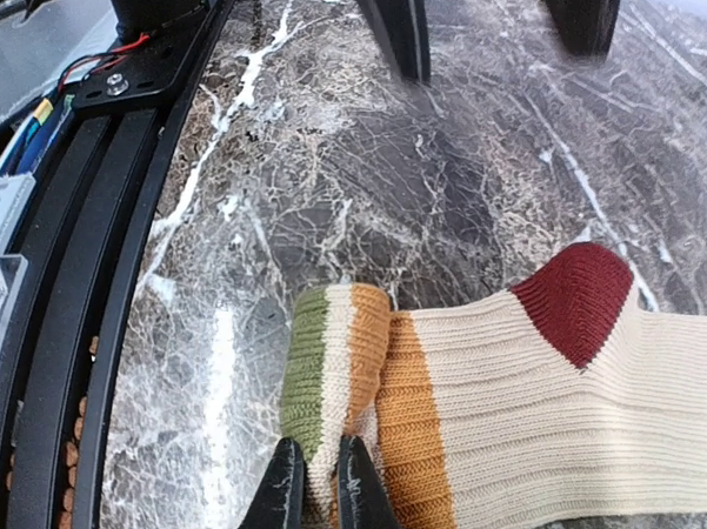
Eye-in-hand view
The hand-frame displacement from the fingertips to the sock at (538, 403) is 0.065 meters to the right, 0.002 meters up and 0.011 meters forward.
